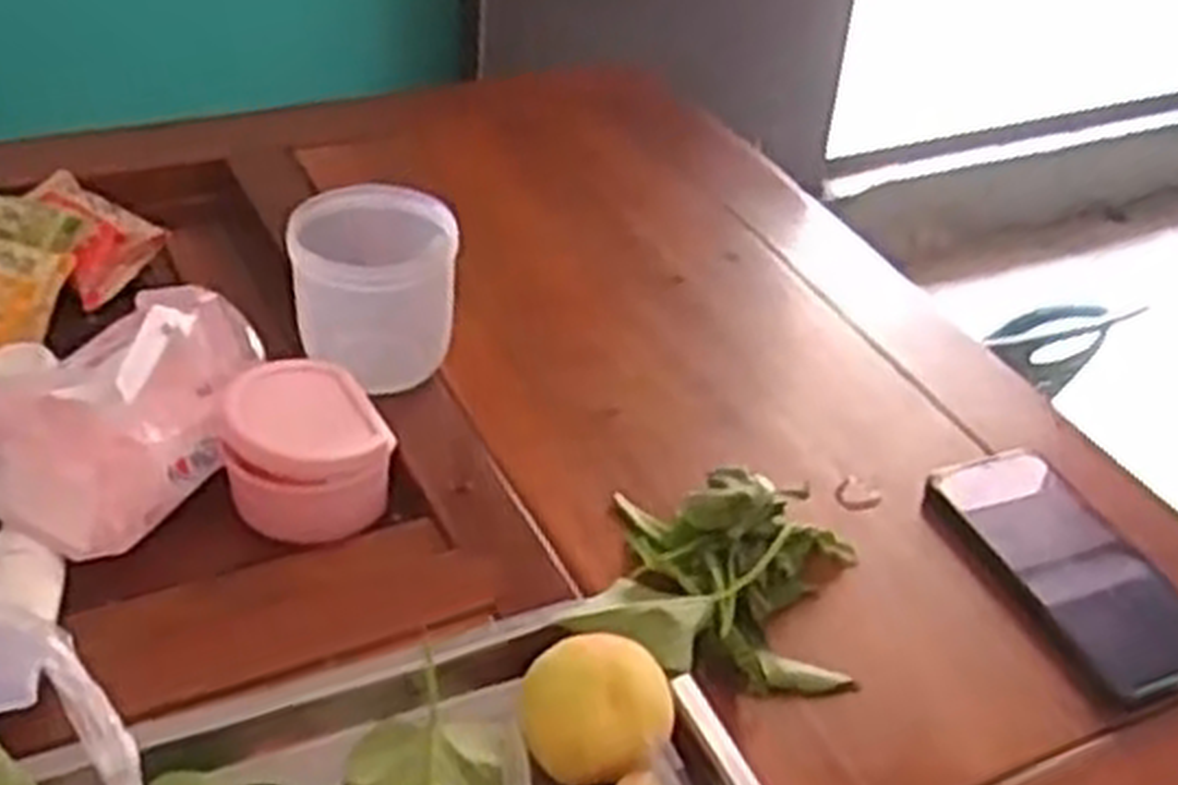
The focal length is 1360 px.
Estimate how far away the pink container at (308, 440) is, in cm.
71.9
